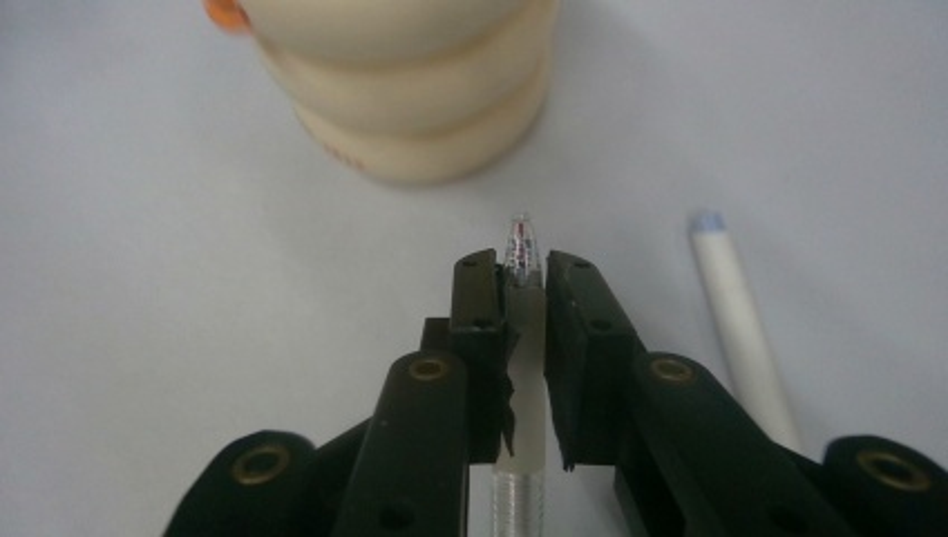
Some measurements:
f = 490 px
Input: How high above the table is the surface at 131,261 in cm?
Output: It's 0 cm up.
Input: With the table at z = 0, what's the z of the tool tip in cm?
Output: The drop is 6 cm.
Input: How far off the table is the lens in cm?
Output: It's 17 cm up.
